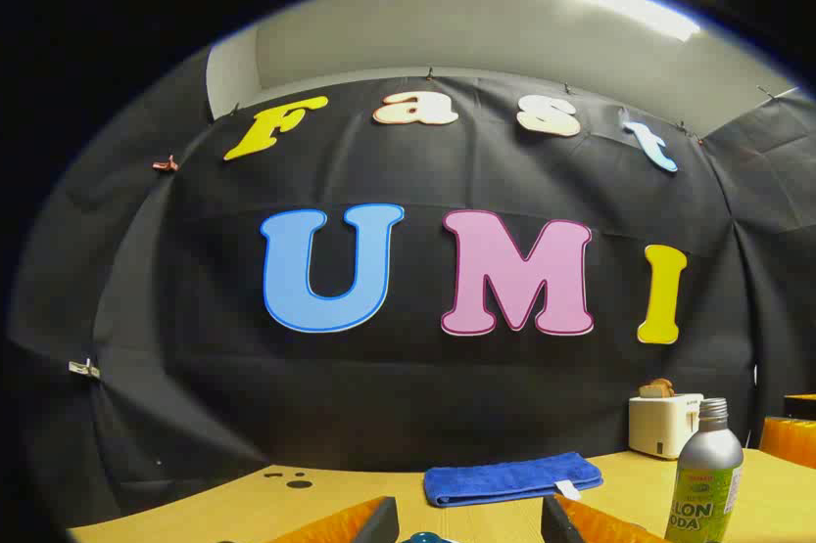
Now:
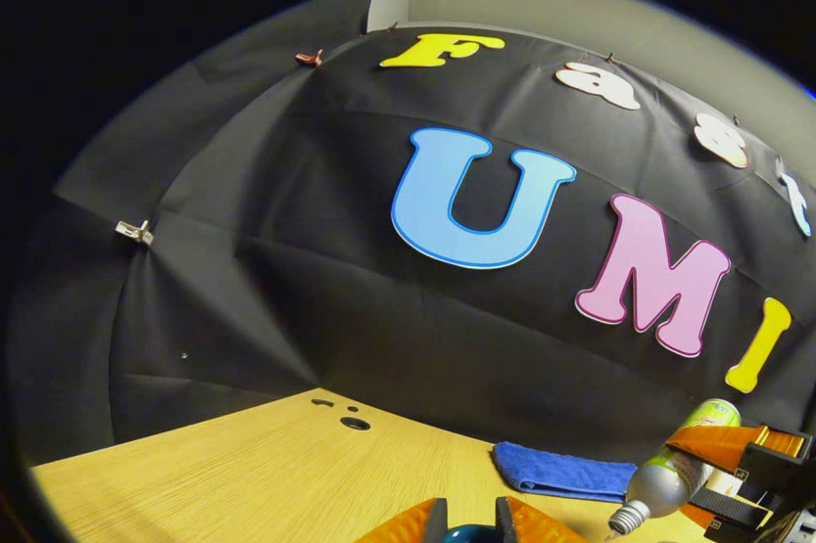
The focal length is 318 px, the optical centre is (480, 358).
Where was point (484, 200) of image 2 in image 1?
[334, 265]
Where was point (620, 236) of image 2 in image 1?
[462, 251]
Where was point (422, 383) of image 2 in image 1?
[347, 438]
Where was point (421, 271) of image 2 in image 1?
[308, 345]
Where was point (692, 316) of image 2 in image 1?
[567, 295]
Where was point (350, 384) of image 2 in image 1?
[296, 457]
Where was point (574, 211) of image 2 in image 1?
[416, 243]
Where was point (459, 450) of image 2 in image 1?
[393, 485]
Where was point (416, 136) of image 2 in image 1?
[264, 227]
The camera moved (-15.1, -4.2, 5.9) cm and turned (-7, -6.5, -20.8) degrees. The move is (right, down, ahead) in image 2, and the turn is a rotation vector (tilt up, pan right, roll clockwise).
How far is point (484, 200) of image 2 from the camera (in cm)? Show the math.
Match in image 1: (334, 265)
Lens distortion: too large to triangulate
Depth by eye ≈ 57.9 cm
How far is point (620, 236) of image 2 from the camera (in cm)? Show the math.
Match in image 1: (462, 251)
Lens distortion: too large to triangulate
Depth by eye ≈ 60.3 cm
